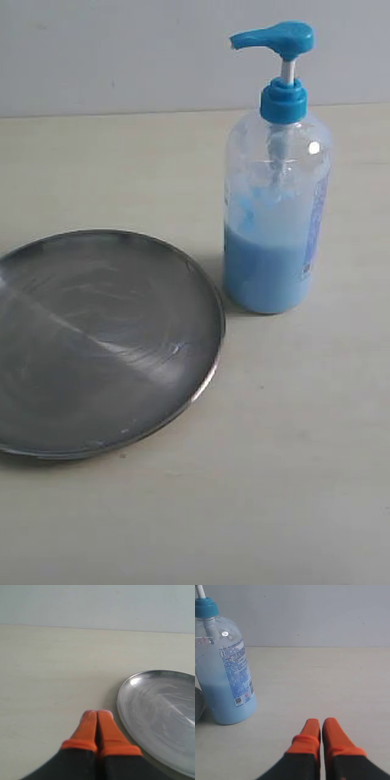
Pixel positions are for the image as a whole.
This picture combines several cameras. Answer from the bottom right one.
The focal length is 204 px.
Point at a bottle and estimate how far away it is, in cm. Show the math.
Location: (224, 676)
Edges: (197, 597), (243, 720)
Span in pixels = sqrt((243 - 197)^2 + (720 - 597)^2) = 131 px
Real span: about 20.0 cm
Distance from the camera = focal length * real span / span in pixels = 204 * 20.0 / 131 = 31.1 cm
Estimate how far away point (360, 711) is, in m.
0.392
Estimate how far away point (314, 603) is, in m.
0.574
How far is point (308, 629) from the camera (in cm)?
61.8
